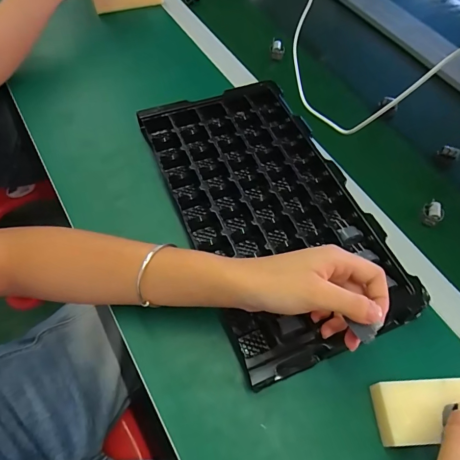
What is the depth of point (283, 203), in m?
0.41
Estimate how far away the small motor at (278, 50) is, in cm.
61.1
